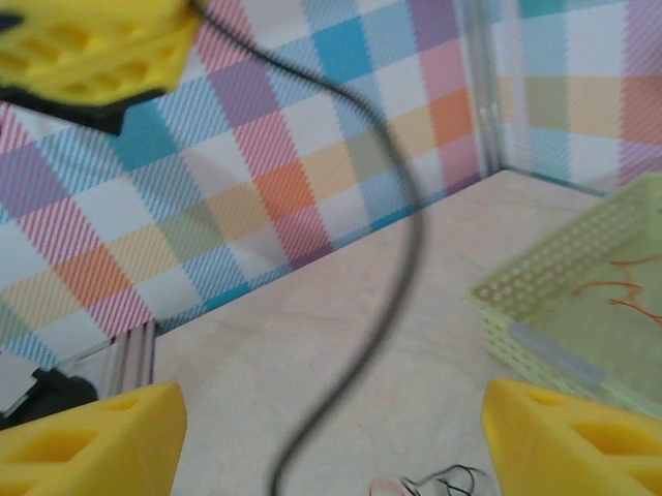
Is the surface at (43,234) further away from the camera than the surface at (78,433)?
Yep.
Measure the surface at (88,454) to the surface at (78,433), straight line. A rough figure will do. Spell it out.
One centimetre.
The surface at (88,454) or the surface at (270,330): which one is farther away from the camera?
The surface at (270,330).
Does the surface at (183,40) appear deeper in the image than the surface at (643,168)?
Nope.
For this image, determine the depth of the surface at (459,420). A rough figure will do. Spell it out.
Thirty-eight centimetres.
